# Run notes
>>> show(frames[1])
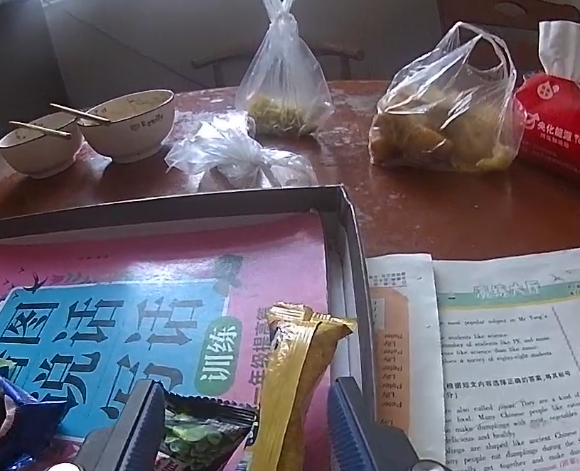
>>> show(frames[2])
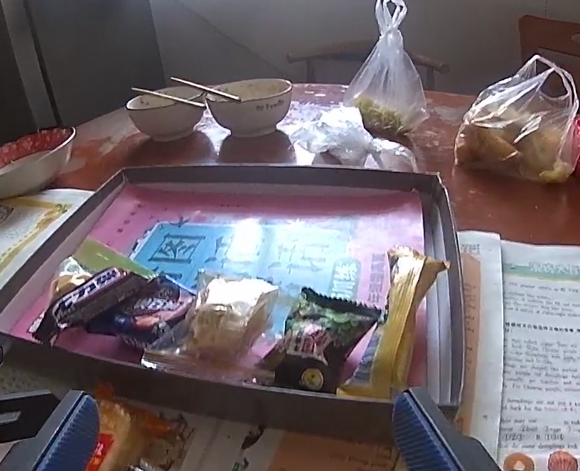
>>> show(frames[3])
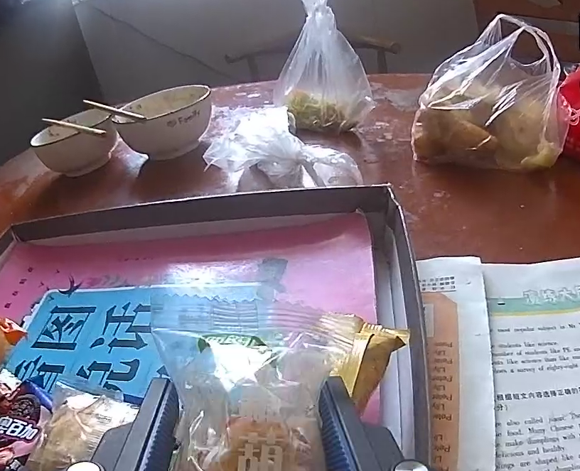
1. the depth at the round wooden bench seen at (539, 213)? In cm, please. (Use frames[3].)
29.0 cm
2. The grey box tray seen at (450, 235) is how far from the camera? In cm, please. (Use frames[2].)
28.8 cm
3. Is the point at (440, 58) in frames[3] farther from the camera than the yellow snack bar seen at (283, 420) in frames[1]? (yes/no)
yes
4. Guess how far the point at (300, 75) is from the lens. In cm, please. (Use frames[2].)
135.5 cm
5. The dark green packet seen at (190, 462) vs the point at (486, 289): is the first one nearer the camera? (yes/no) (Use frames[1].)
yes
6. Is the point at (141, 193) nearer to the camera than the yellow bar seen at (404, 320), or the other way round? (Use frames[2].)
the yellow bar seen at (404, 320)
